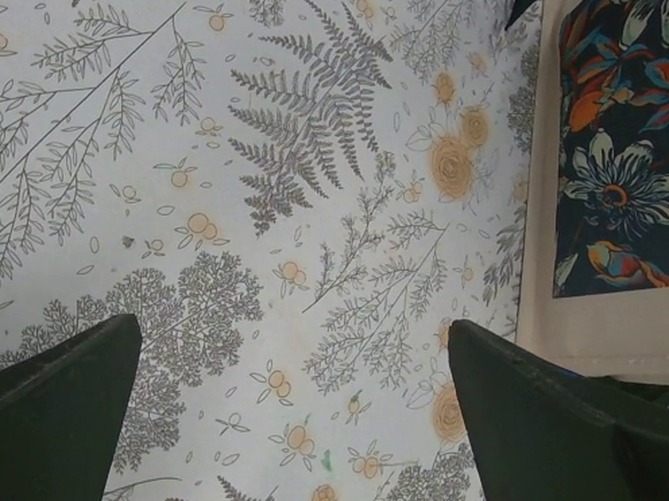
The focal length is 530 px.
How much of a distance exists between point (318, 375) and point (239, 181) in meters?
0.120

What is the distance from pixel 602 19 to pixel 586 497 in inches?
15.49

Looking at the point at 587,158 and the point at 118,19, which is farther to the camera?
the point at 587,158

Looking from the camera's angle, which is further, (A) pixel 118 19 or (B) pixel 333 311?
(B) pixel 333 311

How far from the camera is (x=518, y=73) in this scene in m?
0.434

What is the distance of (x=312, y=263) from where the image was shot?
12.13 inches

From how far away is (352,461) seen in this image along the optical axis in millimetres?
318

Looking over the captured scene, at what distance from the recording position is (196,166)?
0.883ft

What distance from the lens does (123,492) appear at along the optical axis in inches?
9.36

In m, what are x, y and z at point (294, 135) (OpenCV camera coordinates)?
(-0.023, -0.066, 0.305)

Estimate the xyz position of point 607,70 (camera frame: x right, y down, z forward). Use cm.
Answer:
(18.9, -12.5, 38.2)

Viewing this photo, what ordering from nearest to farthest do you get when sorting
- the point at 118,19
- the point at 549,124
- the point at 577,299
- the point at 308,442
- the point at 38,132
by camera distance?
the point at 38,132 < the point at 118,19 < the point at 308,442 < the point at 577,299 < the point at 549,124

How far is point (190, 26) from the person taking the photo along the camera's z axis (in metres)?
0.271

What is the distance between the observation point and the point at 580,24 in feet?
1.318

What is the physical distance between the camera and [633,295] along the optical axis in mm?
353

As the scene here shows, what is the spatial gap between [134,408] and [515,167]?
13.01 inches

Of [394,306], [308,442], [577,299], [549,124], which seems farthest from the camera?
[549,124]

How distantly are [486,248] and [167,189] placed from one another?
9.55 inches

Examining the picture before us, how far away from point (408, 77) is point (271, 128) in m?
0.116

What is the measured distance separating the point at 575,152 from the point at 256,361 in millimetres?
278

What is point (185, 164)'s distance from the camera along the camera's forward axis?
26.5 centimetres

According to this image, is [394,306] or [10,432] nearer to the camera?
[10,432]

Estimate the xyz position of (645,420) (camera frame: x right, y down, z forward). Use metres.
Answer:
(0.046, 0.025, 0.080)
